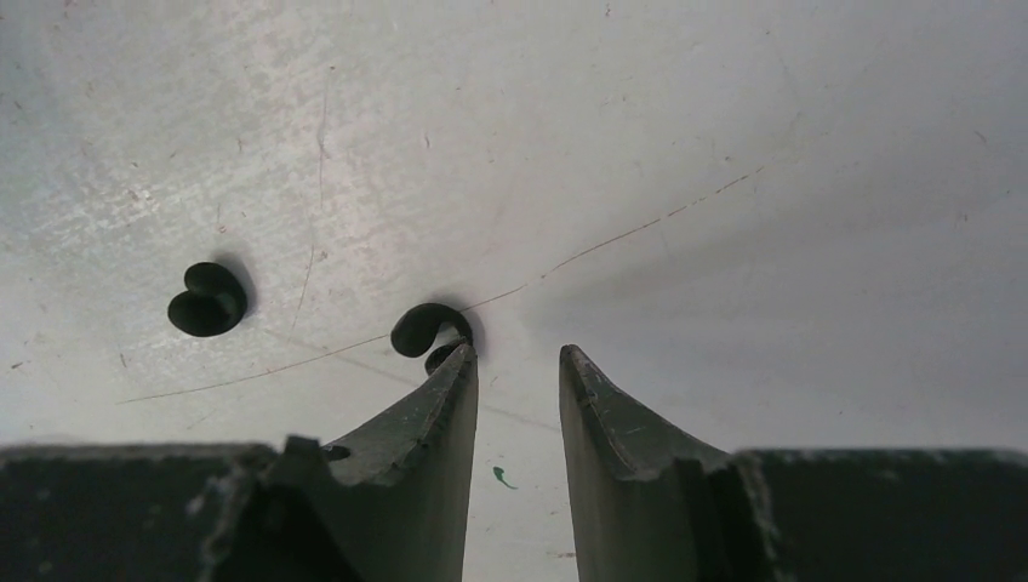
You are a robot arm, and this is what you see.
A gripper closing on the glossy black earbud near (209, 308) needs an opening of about 2.0 cm.
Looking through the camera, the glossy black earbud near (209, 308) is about 17.8 cm away.
